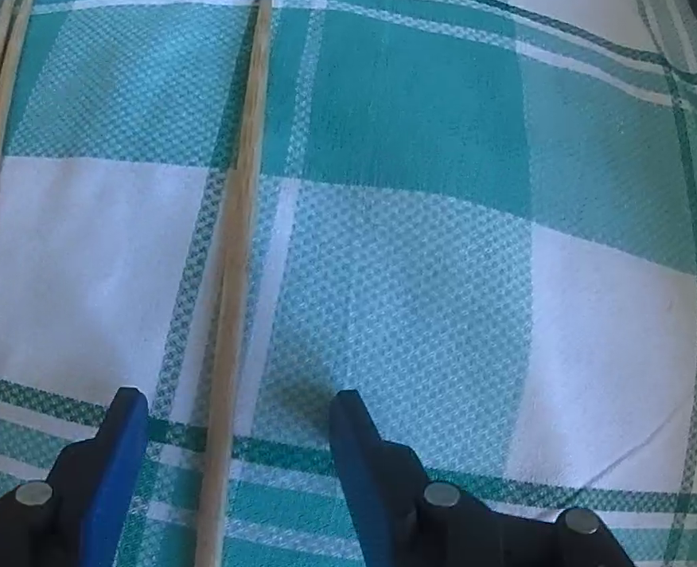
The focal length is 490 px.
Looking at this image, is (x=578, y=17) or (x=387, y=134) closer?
(x=387, y=134)

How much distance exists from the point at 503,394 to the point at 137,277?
4.35 inches

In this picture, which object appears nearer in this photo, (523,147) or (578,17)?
(523,147)

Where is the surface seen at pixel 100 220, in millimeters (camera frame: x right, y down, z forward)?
(-74, -19, 134)

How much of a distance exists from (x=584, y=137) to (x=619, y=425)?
97 millimetres

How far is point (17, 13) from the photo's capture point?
151 millimetres

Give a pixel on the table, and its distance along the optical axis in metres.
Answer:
(523, 213), 0.147 metres

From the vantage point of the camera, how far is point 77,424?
0.390ft

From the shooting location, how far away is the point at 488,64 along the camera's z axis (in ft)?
0.530

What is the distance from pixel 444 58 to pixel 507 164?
45 millimetres

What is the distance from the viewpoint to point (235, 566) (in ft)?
0.378

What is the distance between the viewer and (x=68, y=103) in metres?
0.144

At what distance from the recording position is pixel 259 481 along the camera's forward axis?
0.122 metres

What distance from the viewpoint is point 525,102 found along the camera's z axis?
0.159m

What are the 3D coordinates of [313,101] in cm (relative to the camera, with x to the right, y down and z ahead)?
(-1.0, -5.8, 15.0)

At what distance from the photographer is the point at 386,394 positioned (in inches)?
5.16

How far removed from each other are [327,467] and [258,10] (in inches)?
6.12

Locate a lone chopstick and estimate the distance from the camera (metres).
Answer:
(237, 293), 0.133 metres

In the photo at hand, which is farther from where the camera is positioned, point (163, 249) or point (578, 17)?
point (578, 17)
